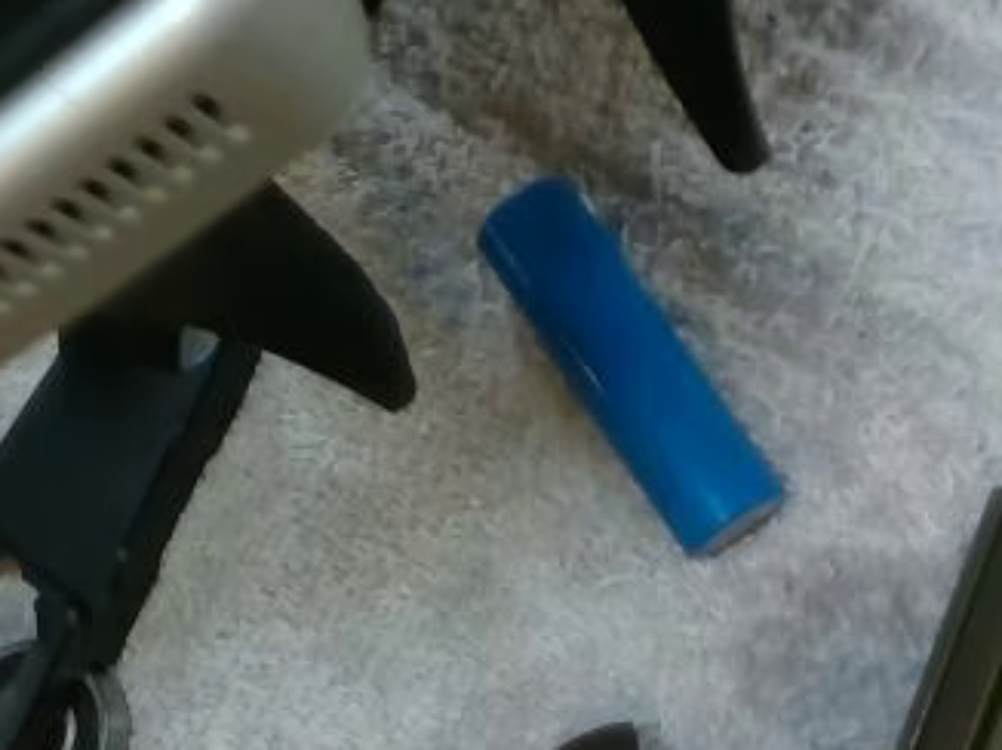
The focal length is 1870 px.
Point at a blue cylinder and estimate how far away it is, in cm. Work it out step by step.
Location: (557, 259)
Endpoints: (514, 194), (743, 532)
Span in the image = sqrt((743 - 514)^2 + (532 - 194)^2) = 408 px
Real span ≈ 6.6 cm
Depth = focal length * real span / span in the image = 1870 * 6.6 / 408 = 30.2 cm
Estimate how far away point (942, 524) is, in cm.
28.5
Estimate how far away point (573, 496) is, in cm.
30.7
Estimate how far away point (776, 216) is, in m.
0.301
